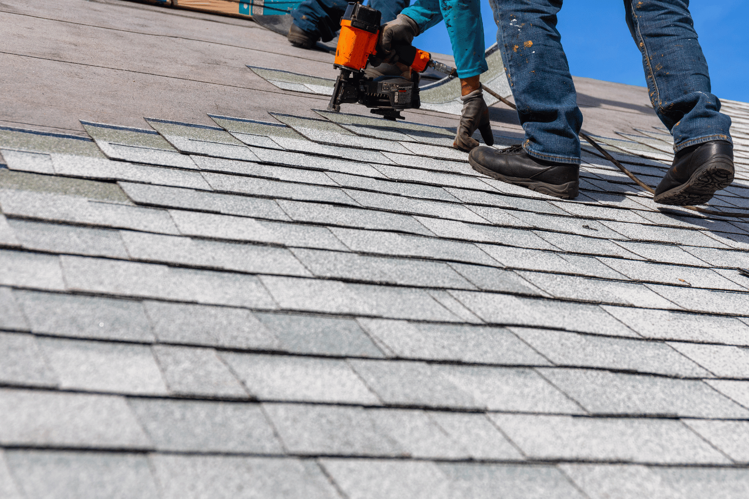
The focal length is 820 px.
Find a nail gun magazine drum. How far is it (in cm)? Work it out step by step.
Location: (390, 94)
Opposite edges: (364, 93), (418, 95)
Apparent size = √((418 - 364)² + (95 - 93)²) = 54 px
Physical size ≈ 15.6 cm
Distance = focal length × physical size / apparent size = 820 × 15.6 / 54 = 236.9 cm
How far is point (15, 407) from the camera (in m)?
1.04
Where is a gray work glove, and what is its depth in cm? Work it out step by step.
Location: (473, 122)
Opposite edges: (469, 150), (479, 88)
Apparent size = √((479 - 469)² + (150 - 88)²) = 63 px
Physical size ≈ 17.4 cm
Distance = focal length × physical size / apparent size = 820 × 17.4 / 63 = 226.5 cm
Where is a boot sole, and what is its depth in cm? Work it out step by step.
Location: (532, 183)
Opposite edges: (468, 161), (576, 194)
Apparent size = √((576 - 468)² + (194 - 161)²) = 113 px
Physical size ≈ 27.4 cm
Distance = focal length × physical size / apparent size = 820 × 27.4 / 113 = 198.8 cm
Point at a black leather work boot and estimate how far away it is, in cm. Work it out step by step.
Location: (527, 170)
Opposite edges: (468, 155), (578, 185)
Apparent size = √((578 - 468)² + (185 - 155)²) = 114 px
Physical size ≈ 27.9 cm
Distance = focal length × physical size / apparent size = 820 × 27.9 / 114 = 200.7 cm
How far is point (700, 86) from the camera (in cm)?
198.5
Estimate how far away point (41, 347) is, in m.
1.11
